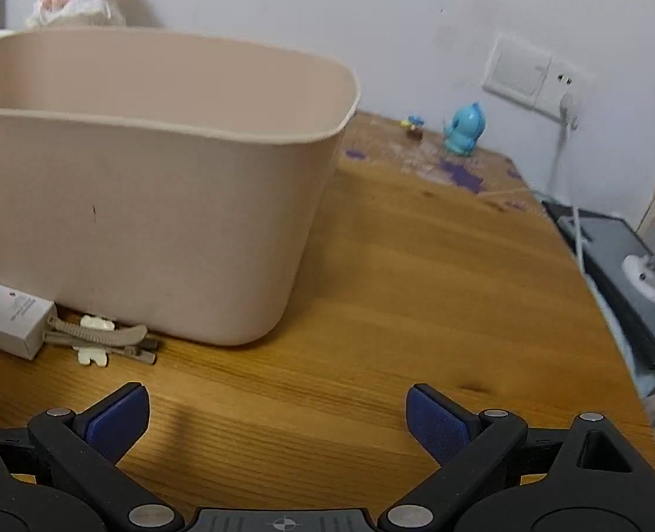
depth to the spot at (154, 161): 141 millimeters
depth to the spot at (529, 6): 500 millimeters
depth to the spot at (623, 233): 608 millimeters
depth to the spot at (243, 119): 329 millimeters
depth to the spot at (594, 87): 554 millimeters
depth to the spot at (209, 410): 189 millimeters
point-to-point distance the spot at (154, 161)–the spot at (209, 410): 115 millimeters
3D distance between the spot at (243, 119) and the spot at (623, 233): 626 millimeters
